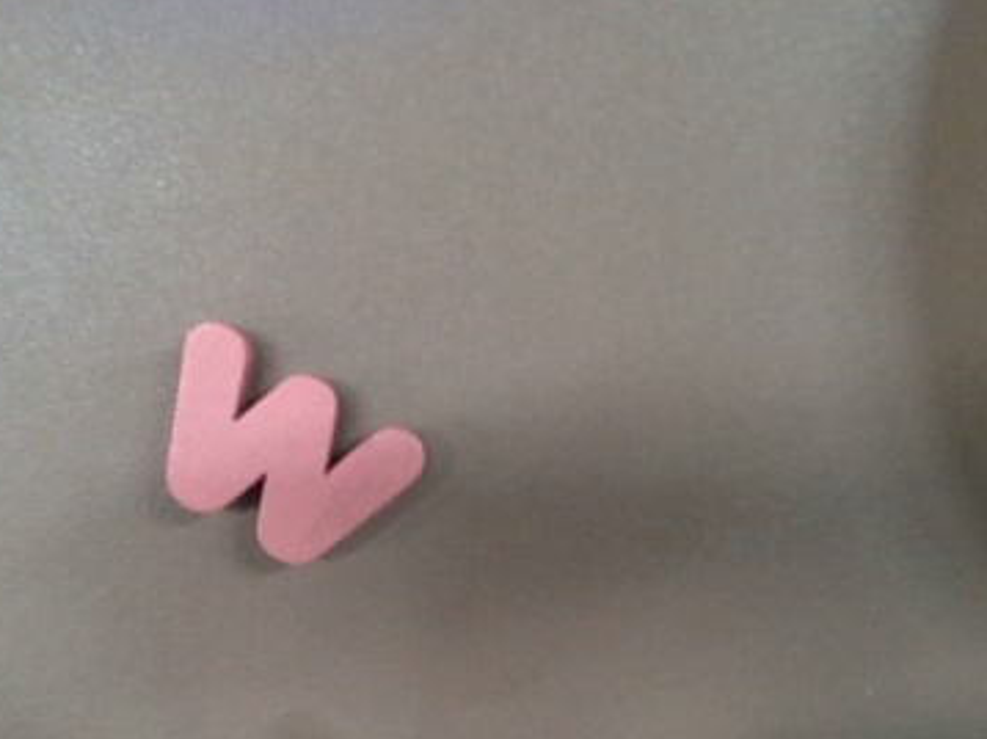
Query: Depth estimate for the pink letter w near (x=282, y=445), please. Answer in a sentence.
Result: The image puts the pink letter w near (x=282, y=445) at a depth of 145 millimetres.
